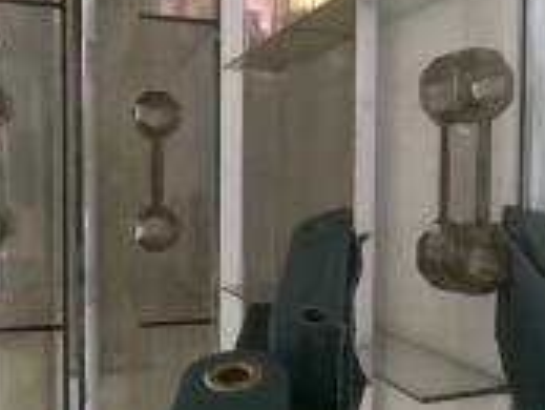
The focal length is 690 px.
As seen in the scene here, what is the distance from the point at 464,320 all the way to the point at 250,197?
84 millimetres

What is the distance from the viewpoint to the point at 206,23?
0.165 meters

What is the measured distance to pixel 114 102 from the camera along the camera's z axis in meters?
0.160

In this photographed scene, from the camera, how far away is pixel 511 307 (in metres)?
0.084

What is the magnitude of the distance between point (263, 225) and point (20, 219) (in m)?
0.054

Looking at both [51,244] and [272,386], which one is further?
[51,244]

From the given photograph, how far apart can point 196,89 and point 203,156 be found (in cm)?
1.5

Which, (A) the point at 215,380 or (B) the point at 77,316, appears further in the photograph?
(B) the point at 77,316

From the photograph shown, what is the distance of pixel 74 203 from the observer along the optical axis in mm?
158

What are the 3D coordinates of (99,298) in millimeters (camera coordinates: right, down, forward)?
(-39, 21, 161)

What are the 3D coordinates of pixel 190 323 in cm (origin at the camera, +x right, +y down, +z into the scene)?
(-1.9, 2.8, 16.6)

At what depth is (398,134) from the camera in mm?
93

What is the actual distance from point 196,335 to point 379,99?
0.305 feet

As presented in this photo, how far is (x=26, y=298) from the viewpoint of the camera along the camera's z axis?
0.514 feet

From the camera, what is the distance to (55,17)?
156mm

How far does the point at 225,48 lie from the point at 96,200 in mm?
46

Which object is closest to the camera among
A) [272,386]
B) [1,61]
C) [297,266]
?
[272,386]

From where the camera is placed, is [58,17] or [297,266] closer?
[297,266]

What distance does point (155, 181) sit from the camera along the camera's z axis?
15.8cm

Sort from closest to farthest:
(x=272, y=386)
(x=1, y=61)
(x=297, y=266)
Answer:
(x=272, y=386)
(x=297, y=266)
(x=1, y=61)

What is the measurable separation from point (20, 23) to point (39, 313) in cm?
6.3

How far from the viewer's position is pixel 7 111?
0.498 feet

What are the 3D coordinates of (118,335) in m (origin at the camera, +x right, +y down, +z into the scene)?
(-0.035, 0.030, 0.162)
